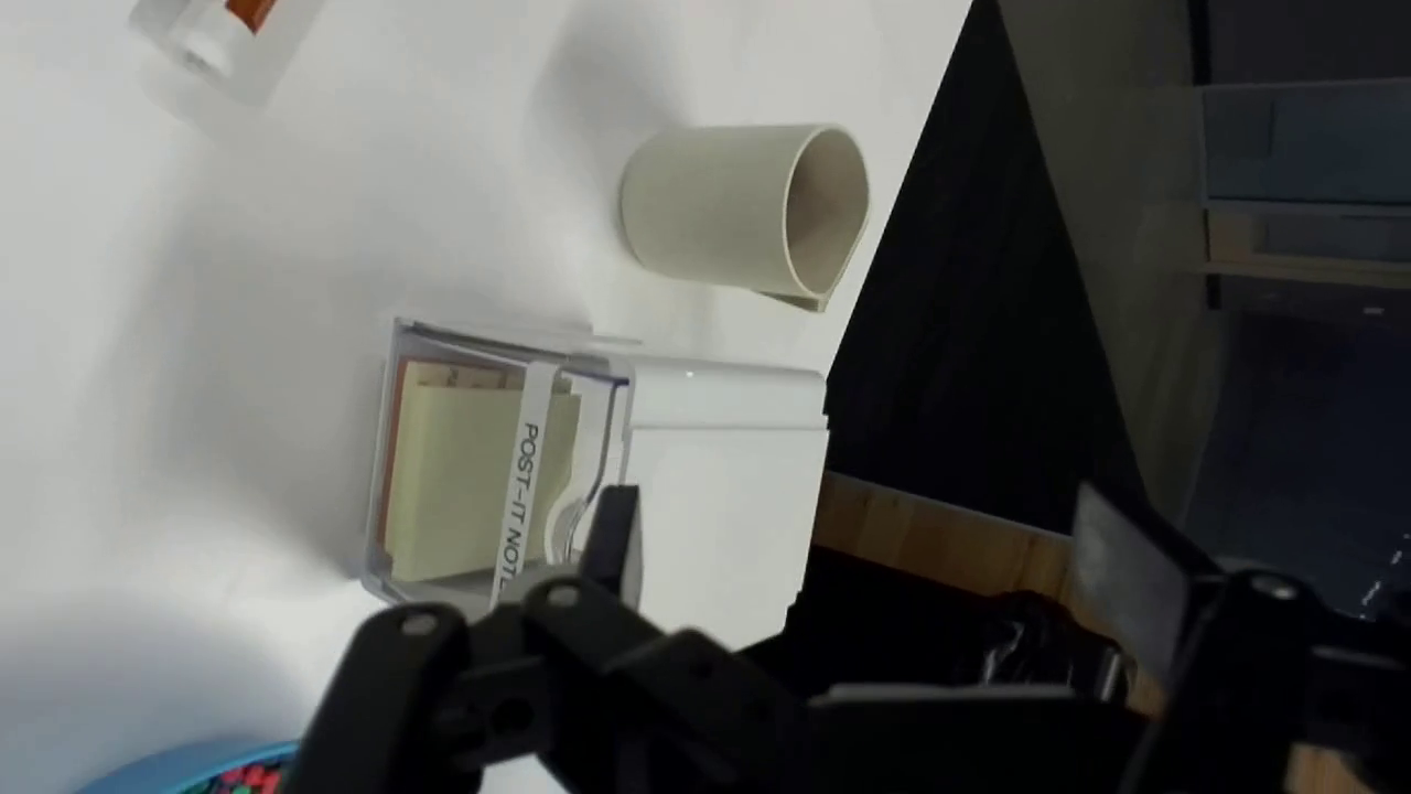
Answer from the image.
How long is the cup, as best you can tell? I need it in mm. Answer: Around 122 millimetres, longest side.
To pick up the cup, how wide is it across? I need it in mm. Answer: That'd be about 74 millimetres.
